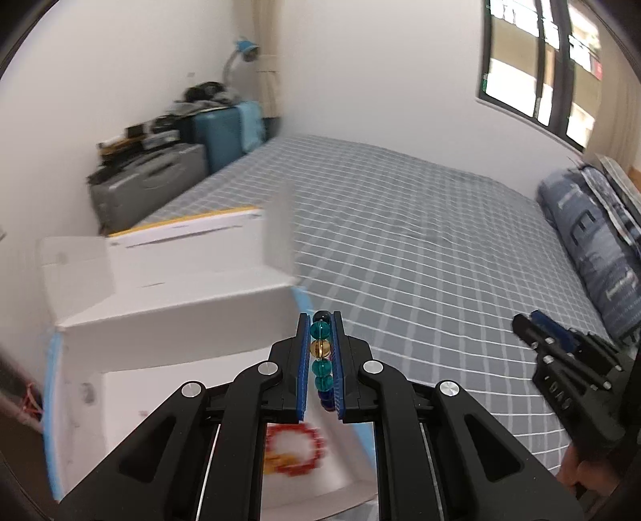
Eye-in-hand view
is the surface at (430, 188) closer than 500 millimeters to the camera no
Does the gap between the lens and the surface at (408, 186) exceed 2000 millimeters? no
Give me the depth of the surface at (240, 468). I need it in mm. approximately 37 millimeters
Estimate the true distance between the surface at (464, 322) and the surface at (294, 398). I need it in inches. approximately 17.4 inches
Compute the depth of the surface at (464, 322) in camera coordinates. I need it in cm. approximately 39.8 centimeters
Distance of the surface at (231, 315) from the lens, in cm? approximately 26.9 centimeters
